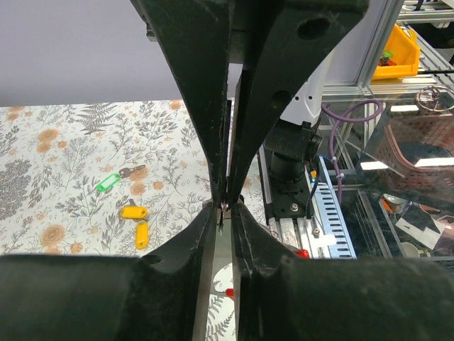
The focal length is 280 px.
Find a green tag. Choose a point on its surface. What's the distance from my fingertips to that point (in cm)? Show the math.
Where the fingertips would meet: at (221, 208), depth ~ 14.9 cm
Green tag: at (114, 177), depth ~ 54.6 cm
Ahead = object depth - fingertip depth = 54.6 - 14.9 = 39.7 cm
Right of the fingertips ~ -22.3 cm
Down from the fingertips ~ -1.1 cm
Total distance = sqrt(ahead**2 + right**2 + down**2) = sqrt(39.7**2 + (-22.3)**2 + (-1.1)**2) = 45.5 cm
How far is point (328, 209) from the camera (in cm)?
49.3
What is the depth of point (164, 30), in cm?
6.9
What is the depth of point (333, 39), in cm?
6.9
